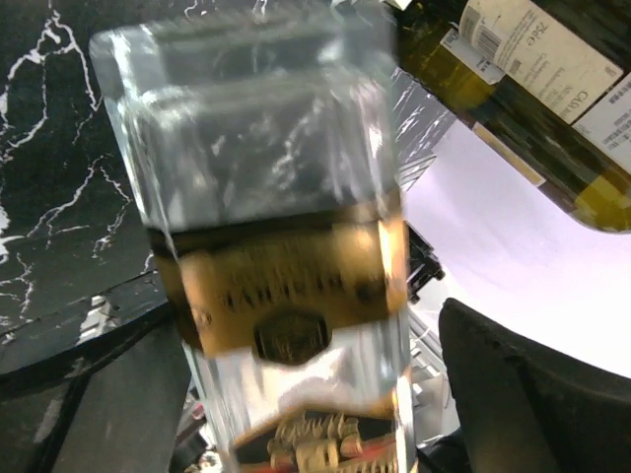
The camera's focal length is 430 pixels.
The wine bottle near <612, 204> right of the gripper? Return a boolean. True
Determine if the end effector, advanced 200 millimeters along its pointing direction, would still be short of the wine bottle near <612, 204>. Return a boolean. False
